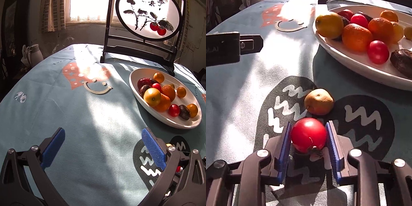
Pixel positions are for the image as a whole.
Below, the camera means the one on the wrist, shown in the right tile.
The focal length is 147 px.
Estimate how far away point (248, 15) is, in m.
0.371
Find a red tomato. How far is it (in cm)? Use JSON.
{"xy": [308, 135], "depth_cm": 11.0}
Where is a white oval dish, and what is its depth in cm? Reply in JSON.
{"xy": [387, 75], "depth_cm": 12.3}
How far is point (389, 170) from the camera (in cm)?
6.6
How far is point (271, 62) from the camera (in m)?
0.214
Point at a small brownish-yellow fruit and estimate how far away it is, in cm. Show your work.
Location: (319, 101)
Opposite edges: (310, 91), (326, 114)
Size in pixels = √((326 - 310)² + (114 - 91)²) = 28 px
Physical size ≈ 2.7 cm
Depth = focal length · physical size / size in pixels = 147 · 2.7 / 28 = 14.2 cm
